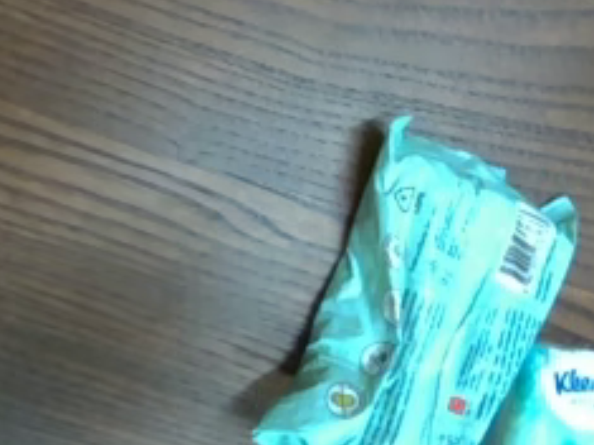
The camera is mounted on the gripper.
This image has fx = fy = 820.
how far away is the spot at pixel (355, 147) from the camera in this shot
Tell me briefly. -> I'd say 29.9 cm.
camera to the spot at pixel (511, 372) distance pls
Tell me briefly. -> The camera is 28.1 cm from the spot at pixel (511, 372).
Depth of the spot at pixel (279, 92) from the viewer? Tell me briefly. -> Maybe 29.2 cm.
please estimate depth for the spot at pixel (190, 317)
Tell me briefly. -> Looks like 28.9 cm.
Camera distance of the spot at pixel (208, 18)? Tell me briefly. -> The spot at pixel (208, 18) sits about 28.5 cm away.
